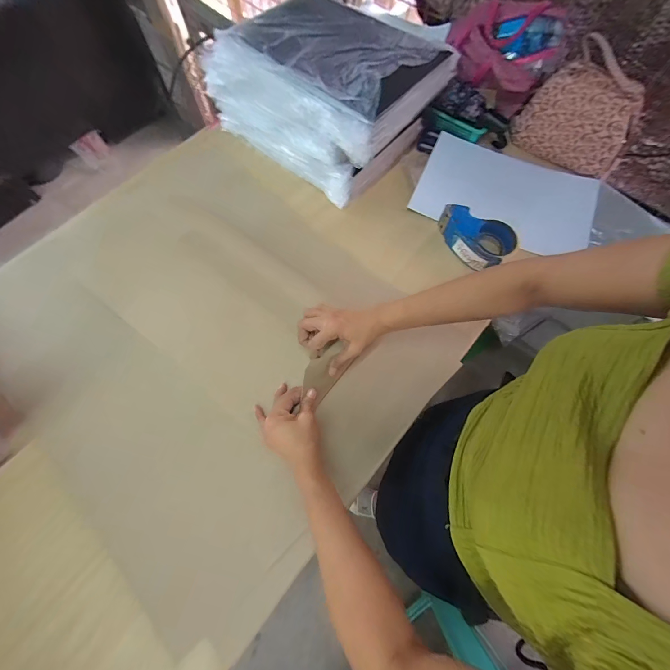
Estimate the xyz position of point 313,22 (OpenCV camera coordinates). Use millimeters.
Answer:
(-46, -672, 688)

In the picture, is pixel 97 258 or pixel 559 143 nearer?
pixel 97 258

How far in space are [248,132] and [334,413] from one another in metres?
0.702

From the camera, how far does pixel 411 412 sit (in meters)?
0.586

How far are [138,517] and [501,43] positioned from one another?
3.943 ft

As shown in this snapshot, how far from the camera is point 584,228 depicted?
83.0 cm

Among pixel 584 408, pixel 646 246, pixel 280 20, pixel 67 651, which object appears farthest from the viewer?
pixel 280 20

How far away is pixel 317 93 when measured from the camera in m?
0.586

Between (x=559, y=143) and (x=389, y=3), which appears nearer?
(x=559, y=143)

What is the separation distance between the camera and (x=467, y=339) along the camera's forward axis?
2.004ft

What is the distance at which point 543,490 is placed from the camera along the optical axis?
0.672 ft

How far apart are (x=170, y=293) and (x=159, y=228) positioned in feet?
0.601

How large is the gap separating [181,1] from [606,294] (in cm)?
229.8

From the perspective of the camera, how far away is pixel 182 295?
54.7cm

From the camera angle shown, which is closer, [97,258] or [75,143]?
[97,258]

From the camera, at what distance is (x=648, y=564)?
0.499 feet

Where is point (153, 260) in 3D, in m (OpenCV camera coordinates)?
(-0.331, -0.136, 0.585)

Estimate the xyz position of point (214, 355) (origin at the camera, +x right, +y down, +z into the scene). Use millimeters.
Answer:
(-205, 34, 543)

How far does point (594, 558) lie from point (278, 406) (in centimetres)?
35.3

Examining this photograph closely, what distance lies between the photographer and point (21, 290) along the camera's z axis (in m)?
0.628

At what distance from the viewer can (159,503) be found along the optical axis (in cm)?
50.7

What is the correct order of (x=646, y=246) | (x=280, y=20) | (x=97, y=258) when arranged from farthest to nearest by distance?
(x=280, y=20)
(x=97, y=258)
(x=646, y=246)

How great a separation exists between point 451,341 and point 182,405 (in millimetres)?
501
